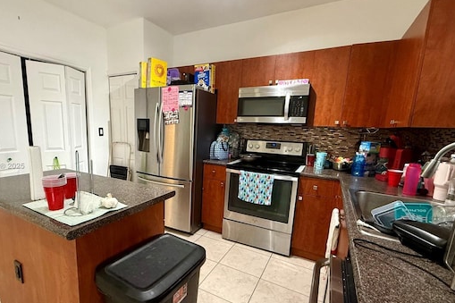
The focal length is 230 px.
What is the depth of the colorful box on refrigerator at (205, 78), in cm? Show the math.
Endpoints: (210, 63), (210, 91)
Real span: about 35.3 cm
Apparent span = 91 - 63 = 28 px
Distance = focal length * real span / apparent span = 230 * 35.3 / 28 = 290.0 cm
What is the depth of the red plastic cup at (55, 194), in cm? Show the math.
Endpoints: (53, 175), (53, 211)
Real span: about 16.5 cm
Apparent span = 211 - 175 = 36 px
Distance = focal length * real span / apparent span = 230 * 16.5 / 36 = 105.4 cm
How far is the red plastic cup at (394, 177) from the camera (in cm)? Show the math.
Endpoints: (394, 169), (394, 187)
Real span: about 14.0 cm
Apparent span = 187 - 169 = 18 px
Distance = focal length * real span / apparent span = 230 * 14.0 / 18 = 178.9 cm
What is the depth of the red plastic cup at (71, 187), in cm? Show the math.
Endpoints: (71, 172), (71, 199)
Real span: about 14.2 cm
Apparent span = 199 - 172 = 27 px
Distance = focal length * real span / apparent span = 230 * 14.2 / 27 = 121.0 cm
